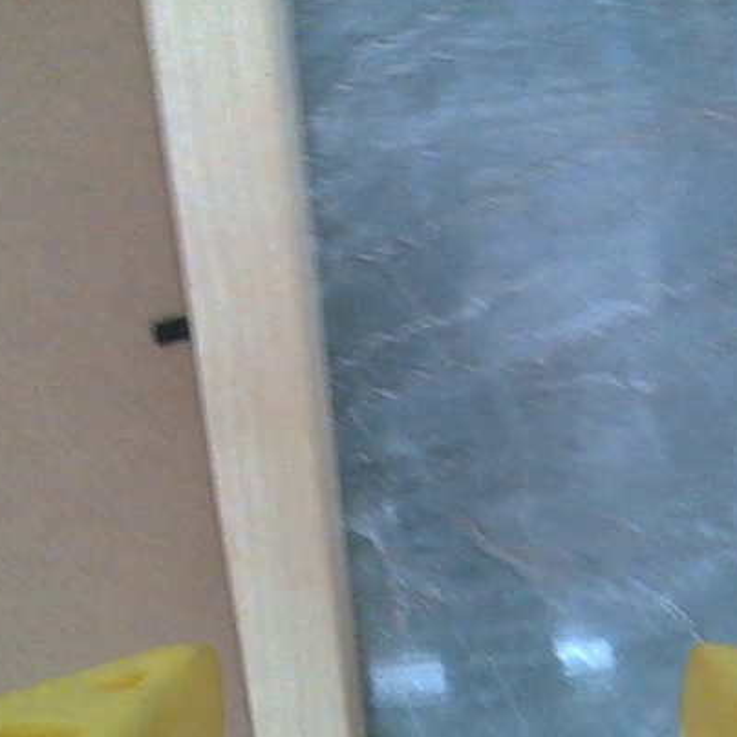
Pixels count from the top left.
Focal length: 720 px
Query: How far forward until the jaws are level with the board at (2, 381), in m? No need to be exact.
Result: ~0.06 metres
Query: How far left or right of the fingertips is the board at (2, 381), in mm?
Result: 90 millimetres left
